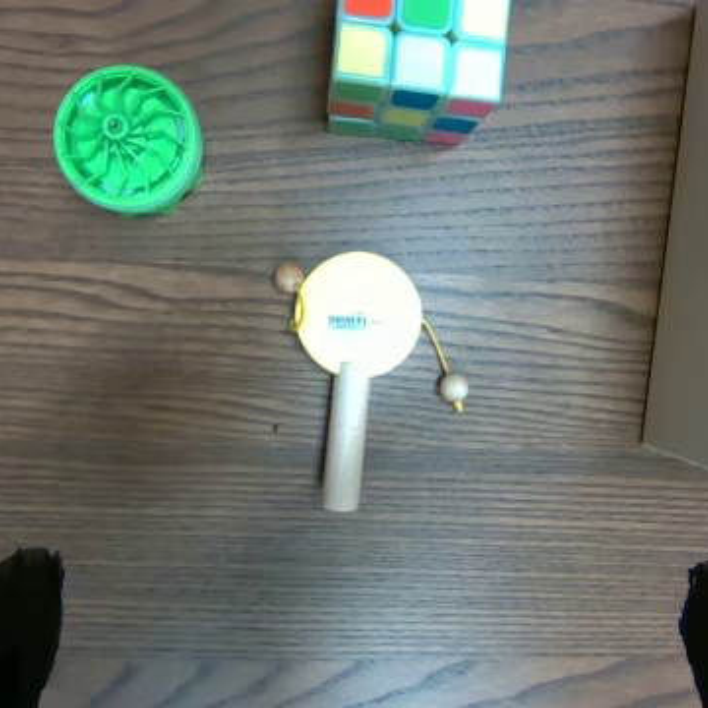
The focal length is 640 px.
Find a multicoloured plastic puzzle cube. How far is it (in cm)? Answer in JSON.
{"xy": [419, 48], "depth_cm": 20.4}
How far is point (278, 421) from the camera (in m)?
0.262
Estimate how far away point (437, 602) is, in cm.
27.4
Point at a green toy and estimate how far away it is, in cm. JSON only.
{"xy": [126, 120], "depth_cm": 22.5}
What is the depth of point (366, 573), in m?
0.269
